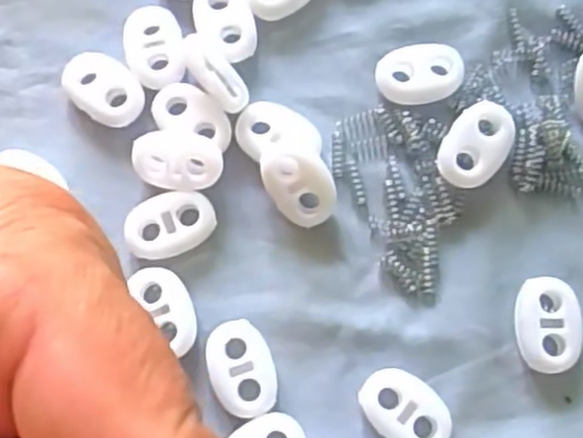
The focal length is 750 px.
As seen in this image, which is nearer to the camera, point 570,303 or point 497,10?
point 570,303

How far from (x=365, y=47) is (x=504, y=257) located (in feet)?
0.213

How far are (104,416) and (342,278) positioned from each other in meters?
0.098

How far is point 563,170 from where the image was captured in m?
0.188

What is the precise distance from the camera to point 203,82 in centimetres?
19.0

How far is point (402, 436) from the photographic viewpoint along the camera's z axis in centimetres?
17.2

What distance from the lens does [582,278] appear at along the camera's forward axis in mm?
185

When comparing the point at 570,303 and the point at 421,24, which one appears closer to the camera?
the point at 570,303

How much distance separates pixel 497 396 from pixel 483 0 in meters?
0.103

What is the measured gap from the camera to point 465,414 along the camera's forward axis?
0.583 feet

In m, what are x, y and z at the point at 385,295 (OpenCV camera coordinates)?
(0.023, 0.019, 0.183)

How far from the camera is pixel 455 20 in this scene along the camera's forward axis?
0.653ft

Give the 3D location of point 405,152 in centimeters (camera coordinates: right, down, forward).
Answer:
(2.9, -1.7, 19.0)

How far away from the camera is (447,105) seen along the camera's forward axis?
193 millimetres

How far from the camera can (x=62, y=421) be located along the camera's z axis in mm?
93

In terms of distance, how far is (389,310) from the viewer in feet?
0.597

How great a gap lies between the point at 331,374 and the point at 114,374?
9.1 cm

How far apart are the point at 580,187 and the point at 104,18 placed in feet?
0.431

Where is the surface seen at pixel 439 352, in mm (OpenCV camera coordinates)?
(36, 32, 180)

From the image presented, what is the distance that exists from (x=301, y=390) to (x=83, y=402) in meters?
0.092
